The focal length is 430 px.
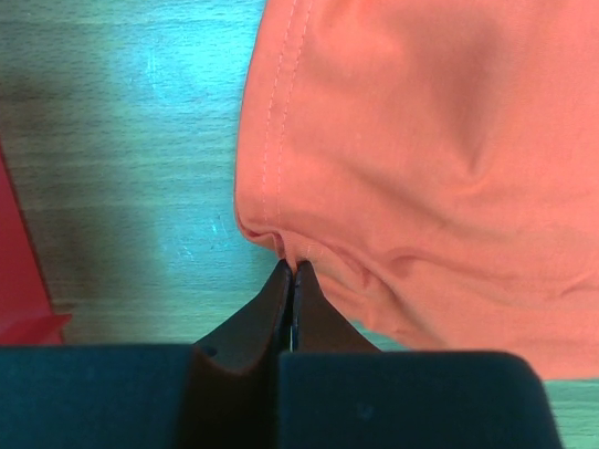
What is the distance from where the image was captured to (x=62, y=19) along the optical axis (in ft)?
0.504

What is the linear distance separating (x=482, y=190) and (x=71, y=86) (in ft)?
0.511

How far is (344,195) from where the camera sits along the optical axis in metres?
0.157

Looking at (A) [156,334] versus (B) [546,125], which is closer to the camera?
(B) [546,125]

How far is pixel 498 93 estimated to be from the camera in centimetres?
14.4

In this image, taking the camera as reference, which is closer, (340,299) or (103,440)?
(103,440)

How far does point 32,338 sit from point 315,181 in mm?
121

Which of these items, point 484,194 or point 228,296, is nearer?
point 484,194

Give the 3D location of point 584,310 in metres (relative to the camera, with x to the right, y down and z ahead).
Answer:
(0.117, 0.035, 0.173)

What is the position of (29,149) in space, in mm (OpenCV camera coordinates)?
(-104, -29, 168)

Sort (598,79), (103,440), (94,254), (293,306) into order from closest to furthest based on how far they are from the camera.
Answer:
(103,440) → (293,306) → (598,79) → (94,254)

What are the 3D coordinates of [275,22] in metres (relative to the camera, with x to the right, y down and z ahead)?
(-0.008, -0.068, 0.145)

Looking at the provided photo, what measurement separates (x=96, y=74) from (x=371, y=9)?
0.101 meters

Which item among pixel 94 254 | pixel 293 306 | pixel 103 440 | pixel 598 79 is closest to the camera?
pixel 103 440

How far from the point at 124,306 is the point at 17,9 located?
0.390ft

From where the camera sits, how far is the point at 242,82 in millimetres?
157

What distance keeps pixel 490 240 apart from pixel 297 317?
0.099m

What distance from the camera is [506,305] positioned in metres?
0.171

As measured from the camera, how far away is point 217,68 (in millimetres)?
156

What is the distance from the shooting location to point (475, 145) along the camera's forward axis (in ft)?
0.491

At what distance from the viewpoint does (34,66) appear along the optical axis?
0.521ft

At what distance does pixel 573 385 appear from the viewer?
0.619 ft

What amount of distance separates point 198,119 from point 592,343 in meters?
0.185
